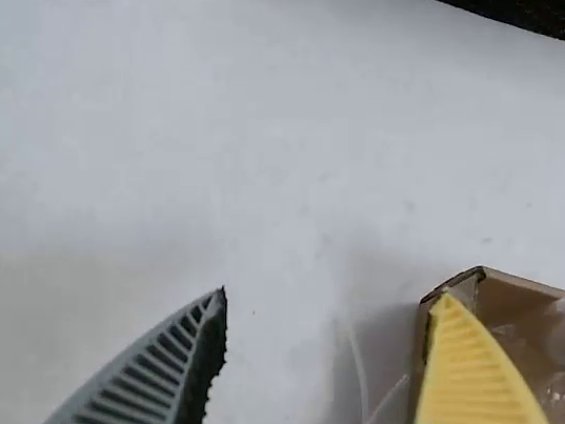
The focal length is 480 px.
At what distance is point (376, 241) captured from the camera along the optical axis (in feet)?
0.729

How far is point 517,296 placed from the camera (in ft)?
0.601

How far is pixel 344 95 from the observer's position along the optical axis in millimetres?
242

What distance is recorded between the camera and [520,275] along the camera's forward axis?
23.9 centimetres

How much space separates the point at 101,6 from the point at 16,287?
13.2 centimetres

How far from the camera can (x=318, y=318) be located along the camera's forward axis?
8.02 inches

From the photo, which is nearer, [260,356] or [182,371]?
[182,371]

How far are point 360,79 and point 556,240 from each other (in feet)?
0.419

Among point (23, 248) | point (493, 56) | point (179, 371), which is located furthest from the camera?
point (493, 56)

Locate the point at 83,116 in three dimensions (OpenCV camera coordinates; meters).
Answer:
(-0.085, -0.041, 0.200)

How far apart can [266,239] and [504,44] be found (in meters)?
0.192

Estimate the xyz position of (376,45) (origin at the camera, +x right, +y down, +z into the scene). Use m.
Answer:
(0.050, -0.089, 0.257)

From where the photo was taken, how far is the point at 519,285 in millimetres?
178

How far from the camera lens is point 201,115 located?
0.708 ft

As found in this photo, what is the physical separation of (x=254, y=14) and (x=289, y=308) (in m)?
0.147

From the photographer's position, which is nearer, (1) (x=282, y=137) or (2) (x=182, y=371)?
(2) (x=182, y=371)

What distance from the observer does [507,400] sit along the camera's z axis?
0.093 meters

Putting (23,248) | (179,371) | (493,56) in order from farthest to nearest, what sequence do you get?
1. (493,56)
2. (23,248)
3. (179,371)

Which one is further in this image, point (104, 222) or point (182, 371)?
point (104, 222)

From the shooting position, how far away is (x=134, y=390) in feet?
0.291

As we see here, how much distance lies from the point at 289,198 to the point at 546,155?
151mm

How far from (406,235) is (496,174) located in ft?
0.215

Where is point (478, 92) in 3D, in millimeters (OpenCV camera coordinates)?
(107, -66, 269)
